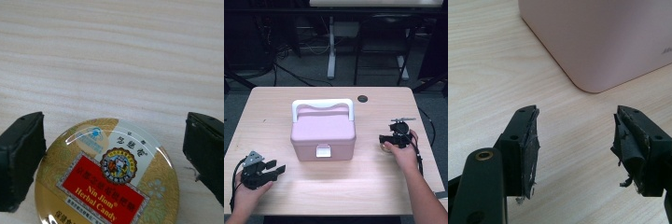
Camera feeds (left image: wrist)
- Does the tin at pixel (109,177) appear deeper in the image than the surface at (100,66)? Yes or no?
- No
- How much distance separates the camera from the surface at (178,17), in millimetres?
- 171mm
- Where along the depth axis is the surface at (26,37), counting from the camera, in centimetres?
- 16.0cm
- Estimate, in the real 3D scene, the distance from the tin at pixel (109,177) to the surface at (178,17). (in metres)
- 0.143m
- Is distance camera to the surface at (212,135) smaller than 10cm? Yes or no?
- Yes
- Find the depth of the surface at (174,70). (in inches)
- 5.9in
